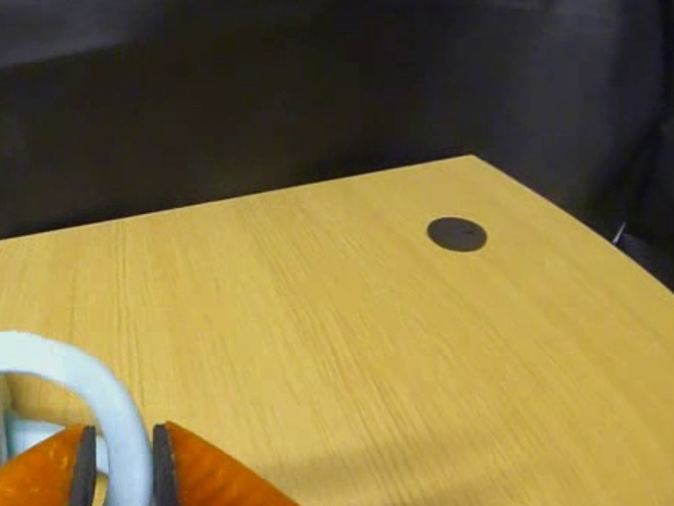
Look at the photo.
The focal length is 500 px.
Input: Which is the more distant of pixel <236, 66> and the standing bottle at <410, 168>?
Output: no standing bottle in view
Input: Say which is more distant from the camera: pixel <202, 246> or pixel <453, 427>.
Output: pixel <202, 246>
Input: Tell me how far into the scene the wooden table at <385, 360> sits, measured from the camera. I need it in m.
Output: approx. 0.300 m
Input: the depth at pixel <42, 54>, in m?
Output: approx. 0.289 m
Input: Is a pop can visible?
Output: no
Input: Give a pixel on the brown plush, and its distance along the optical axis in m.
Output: not in the image
